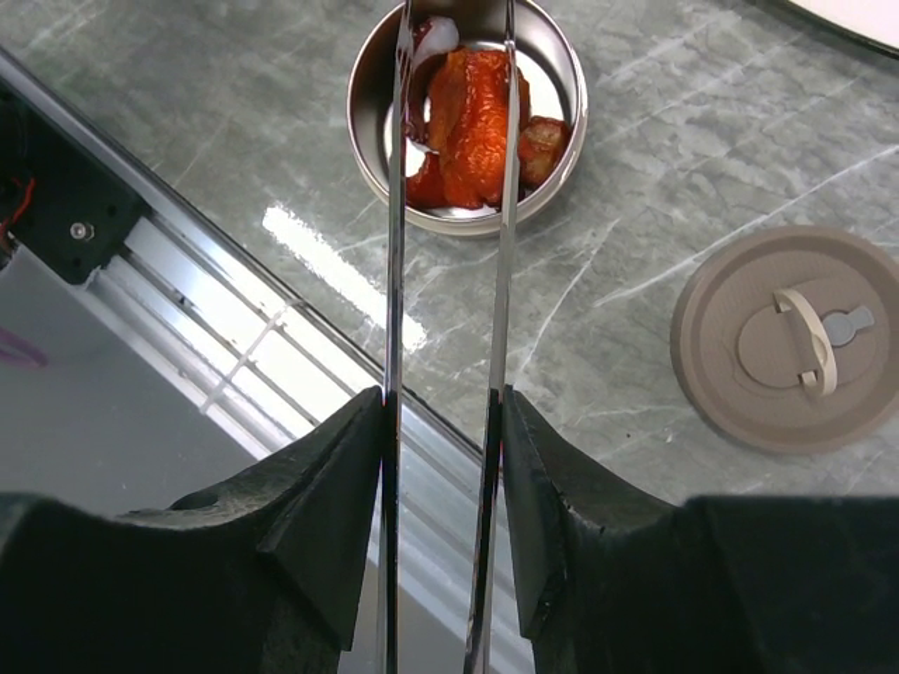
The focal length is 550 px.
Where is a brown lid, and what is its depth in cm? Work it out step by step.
Pixel: (784, 329)
Opposite edges: (785, 228), (785, 451)
Apparent size = 451 - 228 = 223 px
Real size ≈ 11.3 cm
Depth = focal length · real size / apparent size = 550 · 11.3 / 223 = 27.9 cm
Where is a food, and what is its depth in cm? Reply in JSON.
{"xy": [464, 136], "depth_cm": 25.5}
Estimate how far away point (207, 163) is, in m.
0.33
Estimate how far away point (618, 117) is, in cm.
29.5
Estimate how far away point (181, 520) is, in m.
0.06
